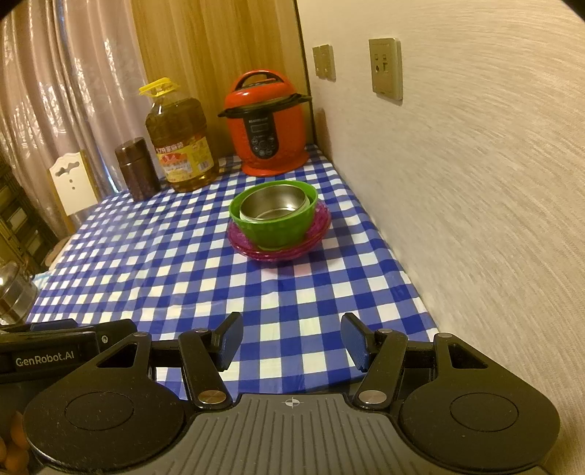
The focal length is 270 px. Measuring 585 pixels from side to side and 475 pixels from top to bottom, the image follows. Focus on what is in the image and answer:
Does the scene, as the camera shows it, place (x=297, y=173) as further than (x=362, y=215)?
Yes

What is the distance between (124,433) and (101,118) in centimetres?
206.1

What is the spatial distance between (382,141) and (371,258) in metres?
0.19

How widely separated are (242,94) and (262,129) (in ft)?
0.38

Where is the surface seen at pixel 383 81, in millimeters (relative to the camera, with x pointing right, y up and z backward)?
(125, 234, -305)

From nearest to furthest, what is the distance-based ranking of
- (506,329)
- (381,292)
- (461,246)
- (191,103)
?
1. (506,329)
2. (461,246)
3. (381,292)
4. (191,103)

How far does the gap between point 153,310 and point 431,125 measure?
495 mm

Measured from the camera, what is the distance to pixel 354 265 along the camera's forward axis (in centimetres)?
43.8

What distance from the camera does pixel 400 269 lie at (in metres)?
0.41

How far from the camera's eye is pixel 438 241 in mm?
298

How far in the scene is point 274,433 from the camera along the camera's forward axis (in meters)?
0.05

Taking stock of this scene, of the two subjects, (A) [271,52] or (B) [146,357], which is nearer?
(B) [146,357]

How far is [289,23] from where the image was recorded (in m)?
0.63

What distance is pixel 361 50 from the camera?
13.43 inches

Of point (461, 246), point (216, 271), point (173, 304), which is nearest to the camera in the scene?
point (461, 246)

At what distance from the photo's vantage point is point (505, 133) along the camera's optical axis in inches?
5.77

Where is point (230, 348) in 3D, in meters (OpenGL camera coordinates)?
(-0.024, -0.038, -0.101)

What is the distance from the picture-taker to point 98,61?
1100 mm

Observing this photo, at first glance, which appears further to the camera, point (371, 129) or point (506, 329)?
point (371, 129)

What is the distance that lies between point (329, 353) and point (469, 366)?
27.3 cm

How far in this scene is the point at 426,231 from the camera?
0.32m

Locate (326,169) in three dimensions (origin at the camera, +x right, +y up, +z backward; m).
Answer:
(0.095, 0.229, -0.721)

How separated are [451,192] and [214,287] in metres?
0.38
